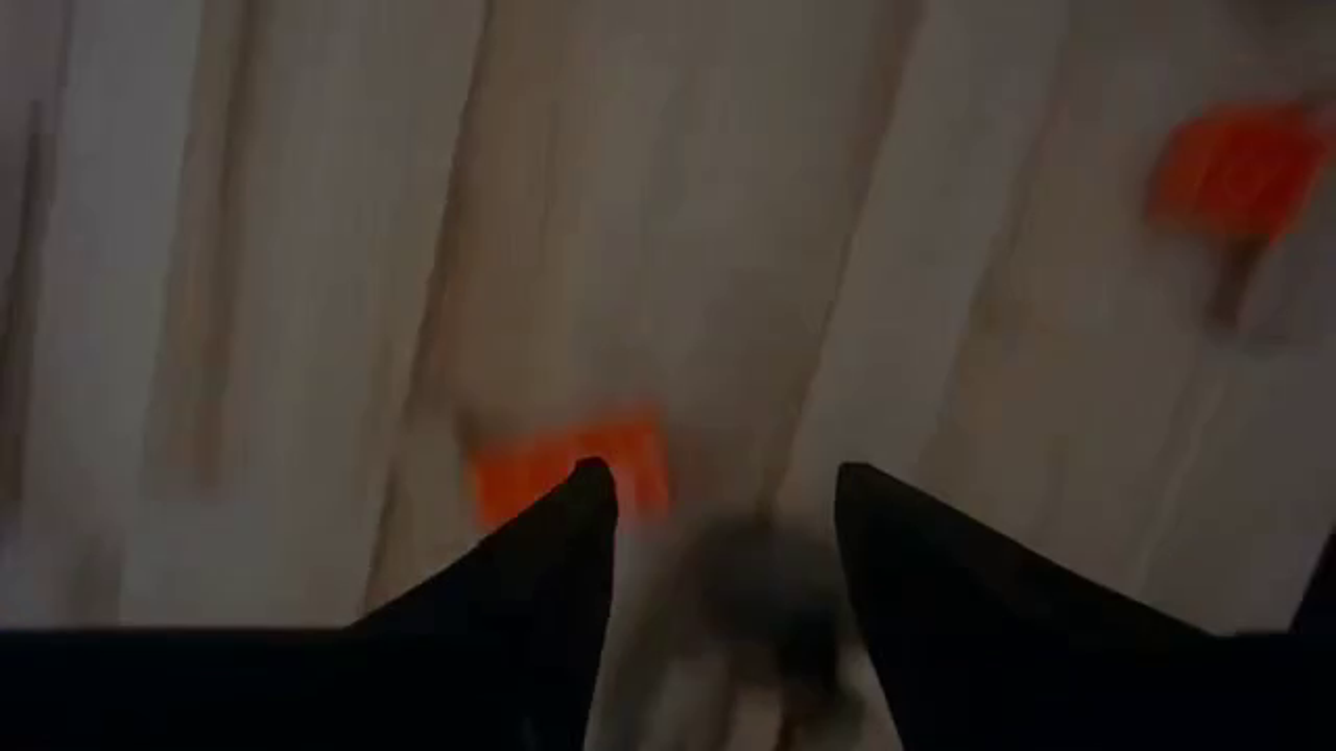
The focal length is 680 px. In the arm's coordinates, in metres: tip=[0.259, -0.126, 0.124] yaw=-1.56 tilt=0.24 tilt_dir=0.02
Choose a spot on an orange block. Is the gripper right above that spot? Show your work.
Orange block: pixel (516, 470)
Where the gripper would land: (703, 394)
Error right in the picture ≈ -0.063 m
Error up in the picture ≈ -0.023 m
Picture right, in the arm's axes = (cos(yaw), sin(yaw)) = (cos(-1.56), sin(-1.56)) = (0.011, -1.000)
Picture up, in the arm's axes = (-sin(yaw), cos(yaw)) = (1.000, 0.011)
Move = error right × picture right + error up × picture up = -0.063 × (0.011, -1.000) + (-0.023) × (1.000, 0.011) = (-0.024, 0.063) m
Goal = tip + move = (0.259, -0.126) + (-0.024, 0.063) = (0.235, -0.063) m
Length of the move = √((-0.024)² + 0.063²) = 0.067 m
Lined up (within 0.02 m)? 0.067 ≥ 0.02, so no
